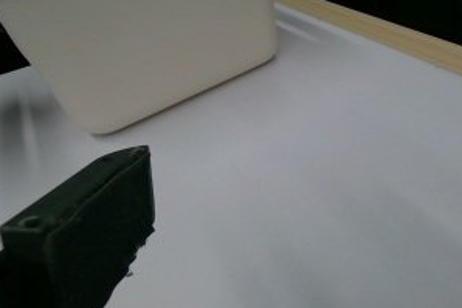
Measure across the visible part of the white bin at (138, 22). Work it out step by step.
Physical size: about 24.5 cm
Edges: (13, 39), (275, 39)
Size in the image = 275 - 13 = 262 px
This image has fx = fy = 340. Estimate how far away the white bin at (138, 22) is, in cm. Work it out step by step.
Distance from the camera = focal length * physical size / size in the image = 340 * 24.5 / 262 = 31.8 cm
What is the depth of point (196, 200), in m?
0.268
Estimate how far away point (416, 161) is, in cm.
27.5
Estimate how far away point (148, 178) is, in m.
0.084
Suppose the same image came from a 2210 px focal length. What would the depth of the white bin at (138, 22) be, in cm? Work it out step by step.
Distance from the camera = focal length * physical size / size in the image = 2210 * 24.5 / 262 = 206.7 cm
